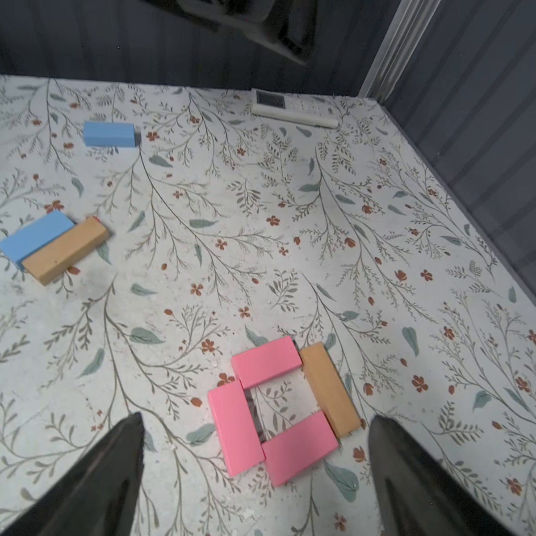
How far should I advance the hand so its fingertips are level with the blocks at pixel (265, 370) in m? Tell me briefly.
0.140 metres or so.
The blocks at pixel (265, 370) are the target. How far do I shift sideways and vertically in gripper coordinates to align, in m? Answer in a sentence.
Move the gripper 0.003 metres right and 0.114 metres down.
